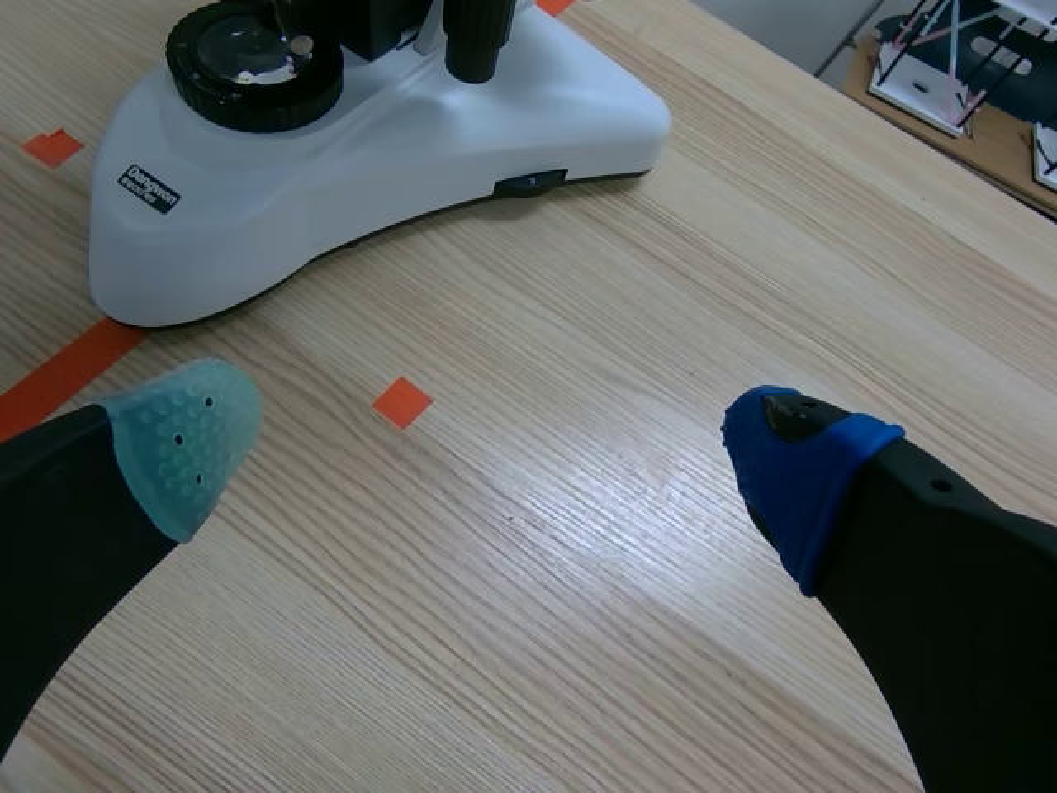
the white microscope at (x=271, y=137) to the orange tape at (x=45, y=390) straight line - 0.139 m
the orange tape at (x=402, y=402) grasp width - 0.019 m
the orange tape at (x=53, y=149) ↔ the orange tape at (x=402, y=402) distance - 0.213 m
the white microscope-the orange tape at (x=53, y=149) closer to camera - The white microscope
